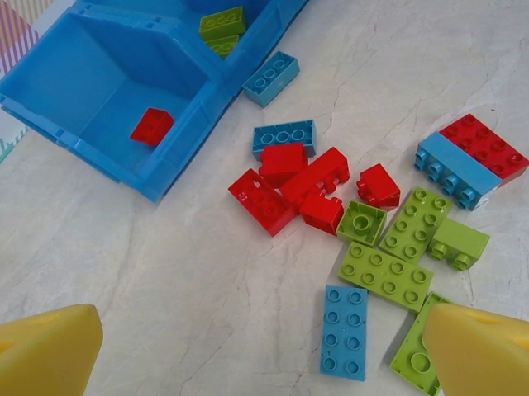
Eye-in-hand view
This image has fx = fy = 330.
Should someone who says the light blue brick at (x=345, y=332) appears right of the gripper in the wrist camera view be corrected? no
Is the light blue brick at (x=345, y=332) lost if only the left half of the frame is kept? yes
